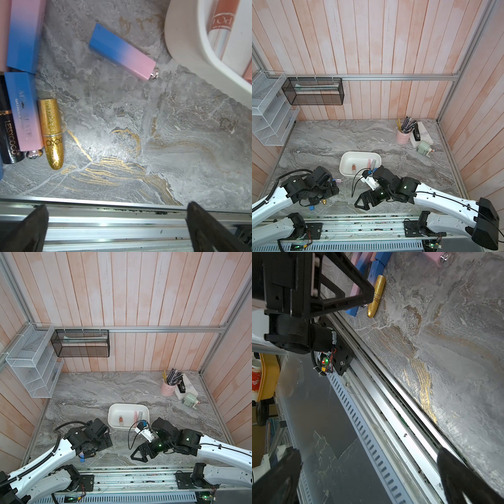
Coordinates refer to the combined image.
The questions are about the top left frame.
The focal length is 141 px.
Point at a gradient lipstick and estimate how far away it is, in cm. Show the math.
Location: (122, 51)
Edge pixels: (92, 34), (157, 76)
Apparent span = sqrt((157 - 92)^2 + (76 - 34)^2) = 77 px
Real span: about 7.8 cm
Distance from the camera = focal length * real span / apparent span = 141 * 7.8 / 77 = 14.3 cm
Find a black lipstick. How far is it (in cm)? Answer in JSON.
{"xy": [1, 122], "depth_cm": 12.9}
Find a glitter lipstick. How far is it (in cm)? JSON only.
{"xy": [51, 133], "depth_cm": 14.3}
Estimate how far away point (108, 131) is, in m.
0.176
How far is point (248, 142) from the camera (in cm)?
25.1
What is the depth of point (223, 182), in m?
0.263
